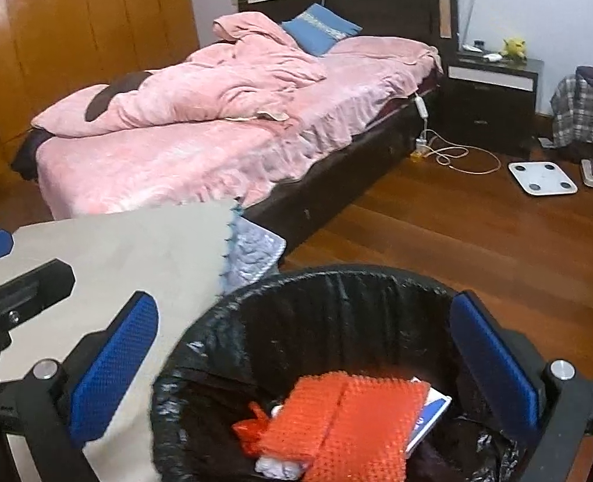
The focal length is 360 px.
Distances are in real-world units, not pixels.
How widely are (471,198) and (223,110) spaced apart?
1.038 meters

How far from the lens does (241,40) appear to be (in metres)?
1.529

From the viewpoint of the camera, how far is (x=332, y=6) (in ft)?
6.752

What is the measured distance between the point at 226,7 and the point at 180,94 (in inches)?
92.39

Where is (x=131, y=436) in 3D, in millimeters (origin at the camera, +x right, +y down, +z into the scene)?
(-164, 201, 292)

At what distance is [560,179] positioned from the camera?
1313mm

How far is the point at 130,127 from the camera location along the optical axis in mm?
1271

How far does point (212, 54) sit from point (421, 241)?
4.109 ft

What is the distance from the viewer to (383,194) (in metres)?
1.484

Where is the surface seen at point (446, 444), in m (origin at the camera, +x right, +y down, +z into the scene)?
(0.157, 0.226, 0.317)

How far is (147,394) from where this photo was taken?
0.333m

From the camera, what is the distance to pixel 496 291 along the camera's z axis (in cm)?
97.1

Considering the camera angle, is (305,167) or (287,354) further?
(305,167)

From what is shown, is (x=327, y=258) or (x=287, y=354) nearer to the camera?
(x=287, y=354)

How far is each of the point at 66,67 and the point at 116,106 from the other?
2025mm

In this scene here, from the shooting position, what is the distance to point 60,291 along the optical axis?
0.132 meters

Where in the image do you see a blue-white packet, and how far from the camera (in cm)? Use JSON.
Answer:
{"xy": [429, 415], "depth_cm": 33.1}

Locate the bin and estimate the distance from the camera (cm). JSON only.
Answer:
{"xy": [333, 282], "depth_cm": 42.2}

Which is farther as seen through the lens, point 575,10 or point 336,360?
point 575,10

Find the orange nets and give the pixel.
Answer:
(350, 433)
